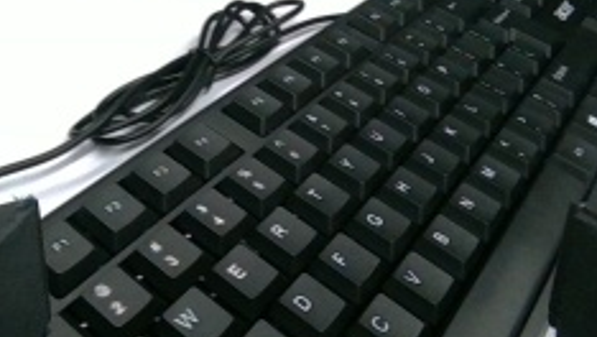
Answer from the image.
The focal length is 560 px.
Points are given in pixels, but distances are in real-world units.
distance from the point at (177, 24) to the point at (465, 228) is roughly 16.5 centimeters
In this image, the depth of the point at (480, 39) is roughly 25.9 centimeters.
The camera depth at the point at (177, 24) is 26.5 centimeters.
